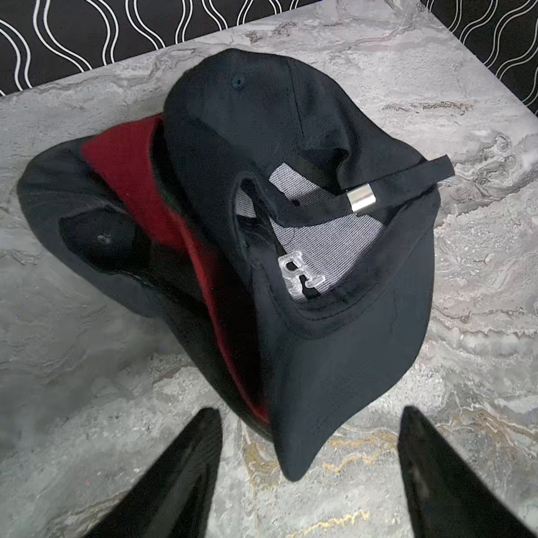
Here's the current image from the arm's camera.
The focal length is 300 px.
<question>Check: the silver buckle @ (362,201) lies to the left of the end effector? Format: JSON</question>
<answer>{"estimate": false}</answer>
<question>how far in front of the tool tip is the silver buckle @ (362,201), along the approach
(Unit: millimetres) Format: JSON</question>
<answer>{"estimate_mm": 154}</answer>
